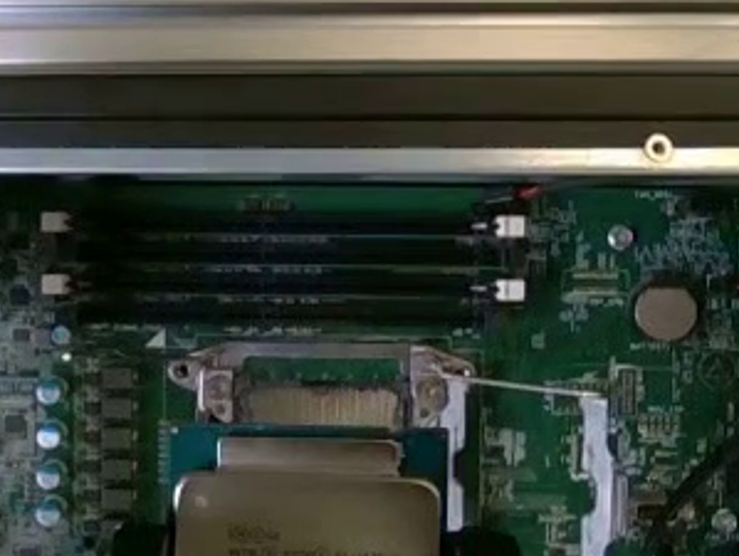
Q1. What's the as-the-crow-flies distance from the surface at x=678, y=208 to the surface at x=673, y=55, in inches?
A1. Around 2.4 in.

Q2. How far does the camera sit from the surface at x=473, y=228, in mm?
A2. Around 329 mm.

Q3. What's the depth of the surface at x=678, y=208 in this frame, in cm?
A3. Depth: 33.8 cm.

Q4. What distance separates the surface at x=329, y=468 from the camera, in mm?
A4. 143 mm, roughly.

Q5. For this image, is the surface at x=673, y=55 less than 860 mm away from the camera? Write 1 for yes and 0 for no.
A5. 1

